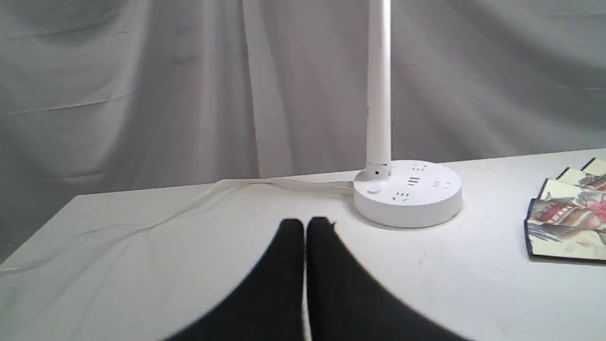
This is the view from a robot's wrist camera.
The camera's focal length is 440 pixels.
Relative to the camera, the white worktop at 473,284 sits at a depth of forty-four centimetres.
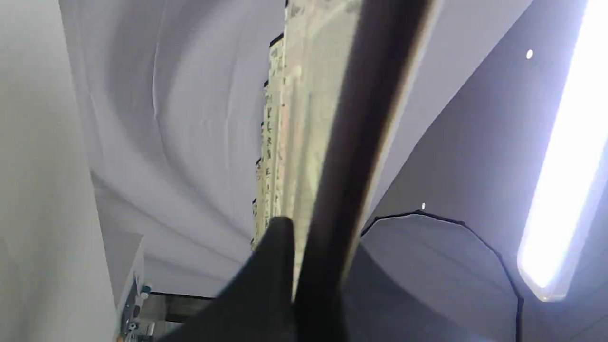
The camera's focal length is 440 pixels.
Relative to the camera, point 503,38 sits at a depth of one hundred thirty-eight centimetres.
